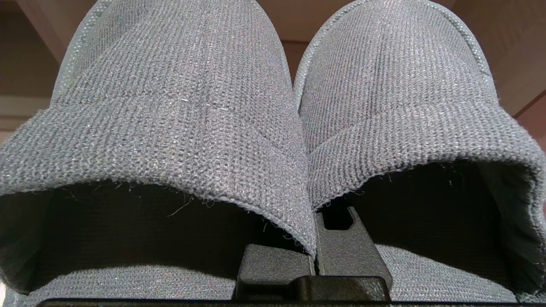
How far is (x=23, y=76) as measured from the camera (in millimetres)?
816

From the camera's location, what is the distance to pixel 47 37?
566 millimetres

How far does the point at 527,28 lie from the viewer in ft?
2.485

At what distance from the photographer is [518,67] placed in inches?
30.56

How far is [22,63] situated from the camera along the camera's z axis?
839 mm

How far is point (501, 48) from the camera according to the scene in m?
0.836

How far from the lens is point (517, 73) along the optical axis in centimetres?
77.9
